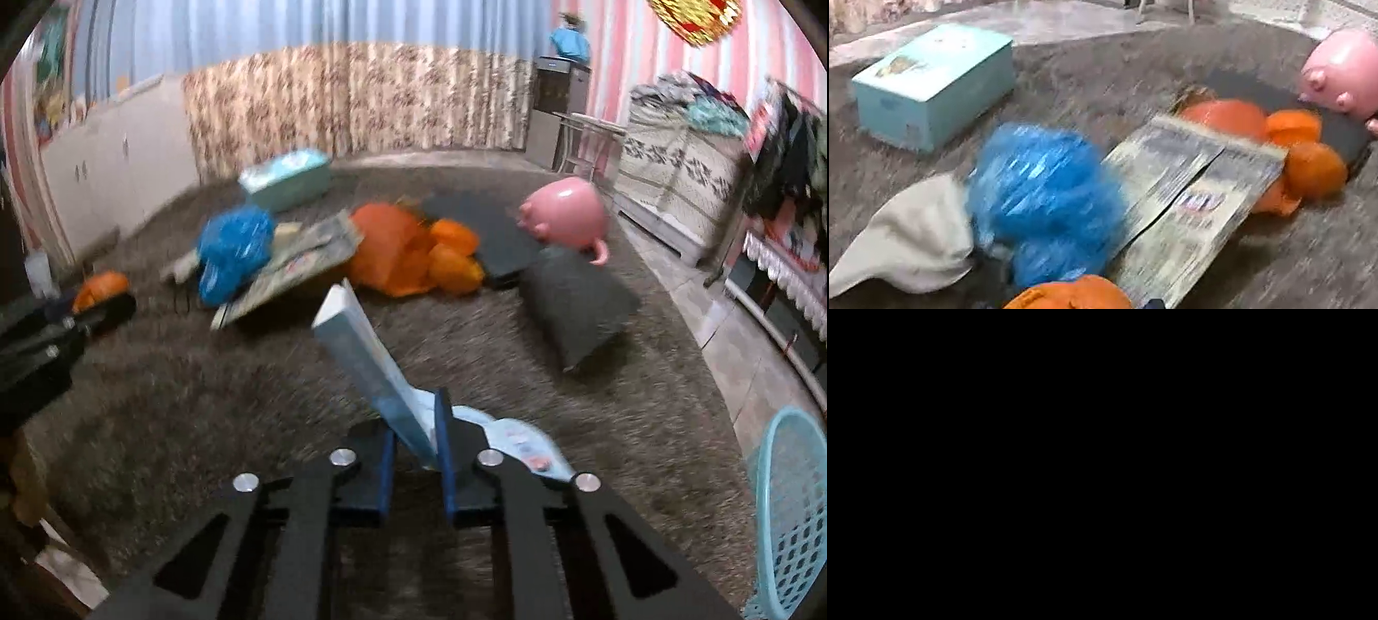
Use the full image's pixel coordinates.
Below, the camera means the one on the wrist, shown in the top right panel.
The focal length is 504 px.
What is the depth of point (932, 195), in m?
0.25
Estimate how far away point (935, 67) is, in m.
0.34
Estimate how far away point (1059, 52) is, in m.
0.46
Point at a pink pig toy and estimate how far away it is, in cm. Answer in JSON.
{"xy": [1351, 79], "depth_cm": 35.7}
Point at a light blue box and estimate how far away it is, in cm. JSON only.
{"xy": [937, 83], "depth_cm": 32.6}
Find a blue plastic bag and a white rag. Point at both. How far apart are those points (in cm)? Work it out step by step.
Blue plastic bag: pixel (1042, 196), depth ≈ 20.7 cm
White rag: pixel (913, 245), depth ≈ 22.6 cm
Gap in the image plane ≈ 6.6 cm
Depth gap = 22.6 - 20.7 = 1.9 cm
Straight-line distance = √(gap in the image plane² + depth gap²) = √(6.6² + 1.9²) = 6.9 cm
